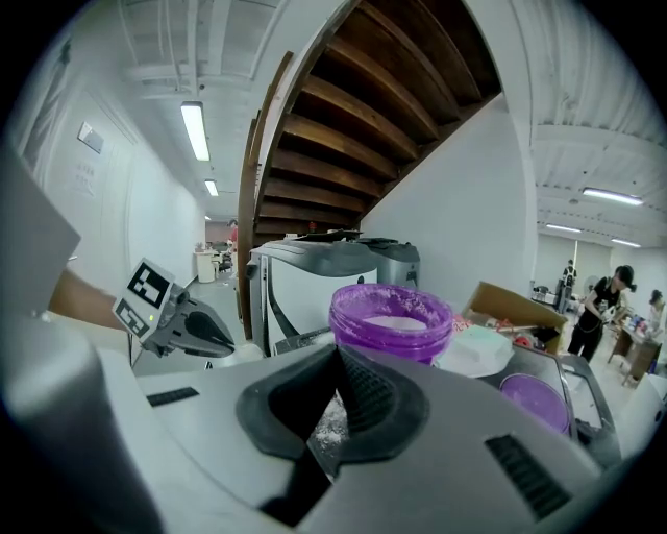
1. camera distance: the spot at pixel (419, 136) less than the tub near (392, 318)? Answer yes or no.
No
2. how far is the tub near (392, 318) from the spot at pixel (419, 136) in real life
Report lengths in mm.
1596 millimeters
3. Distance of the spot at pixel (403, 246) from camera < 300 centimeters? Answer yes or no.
Yes
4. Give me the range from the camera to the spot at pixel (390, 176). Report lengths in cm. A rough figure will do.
140 centimeters
